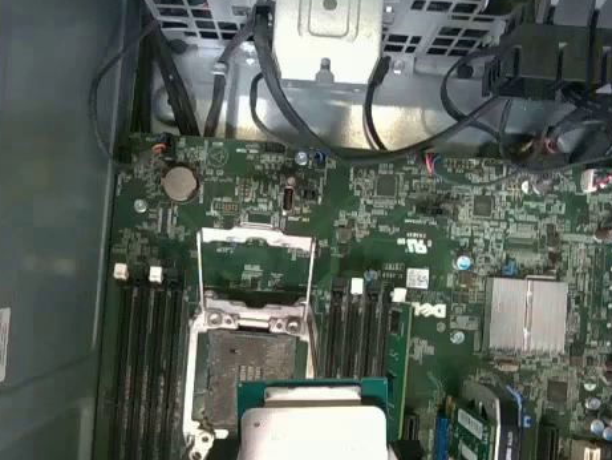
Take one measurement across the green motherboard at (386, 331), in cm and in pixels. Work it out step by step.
True size ≈ 30.2 cm
Endpoints: (104, 320), (610, 341)
Apparent size = √((610 − 104)² + (341 − 320)²) = 506 px
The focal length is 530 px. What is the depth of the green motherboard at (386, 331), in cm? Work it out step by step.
Depth = focal length × true size / apparent size = 530 × 30.2 / 506 = 31.6 cm
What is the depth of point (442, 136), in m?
0.301
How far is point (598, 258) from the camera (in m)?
0.311
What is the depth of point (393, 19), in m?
0.282
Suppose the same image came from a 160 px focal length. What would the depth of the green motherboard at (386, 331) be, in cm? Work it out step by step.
Depth = focal length × true size / apparent size = 160 × 30.2 / 506 = 9.5 cm
